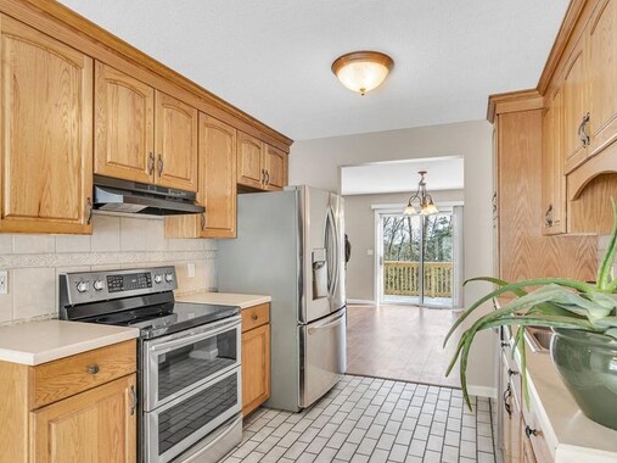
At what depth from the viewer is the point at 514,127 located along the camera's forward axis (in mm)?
2585

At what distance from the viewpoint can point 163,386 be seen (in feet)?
6.21

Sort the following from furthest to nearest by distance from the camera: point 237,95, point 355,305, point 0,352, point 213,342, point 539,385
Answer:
point 355,305
point 237,95
point 213,342
point 0,352
point 539,385

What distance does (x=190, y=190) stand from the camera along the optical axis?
2.66 metres

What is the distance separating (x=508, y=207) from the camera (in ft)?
8.39

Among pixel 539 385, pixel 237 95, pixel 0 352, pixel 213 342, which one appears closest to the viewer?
pixel 539 385

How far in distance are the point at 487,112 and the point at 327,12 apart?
5.87ft

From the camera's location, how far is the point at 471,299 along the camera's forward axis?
10.5 ft

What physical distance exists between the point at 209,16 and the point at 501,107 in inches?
79.0

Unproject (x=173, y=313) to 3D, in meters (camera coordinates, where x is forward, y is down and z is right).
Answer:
(2.24, 0.49, -0.79)

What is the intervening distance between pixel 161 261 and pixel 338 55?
183cm

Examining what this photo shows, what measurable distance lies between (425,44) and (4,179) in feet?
6.78

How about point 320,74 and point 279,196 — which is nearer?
point 320,74

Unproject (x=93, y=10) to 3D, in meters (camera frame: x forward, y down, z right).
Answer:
(1.80, -1.00, -0.97)

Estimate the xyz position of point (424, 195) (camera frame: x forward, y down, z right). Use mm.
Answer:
(5850, -565, 1848)

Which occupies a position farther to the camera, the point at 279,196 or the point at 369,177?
the point at 369,177

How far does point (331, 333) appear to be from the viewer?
3.17 metres

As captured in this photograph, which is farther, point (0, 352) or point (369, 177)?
point (369, 177)

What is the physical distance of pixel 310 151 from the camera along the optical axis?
12.5ft

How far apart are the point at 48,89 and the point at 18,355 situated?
1.17m

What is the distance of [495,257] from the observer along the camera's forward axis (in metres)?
2.65

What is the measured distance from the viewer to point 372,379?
11.4 feet

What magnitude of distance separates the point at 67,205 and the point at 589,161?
2.40 m
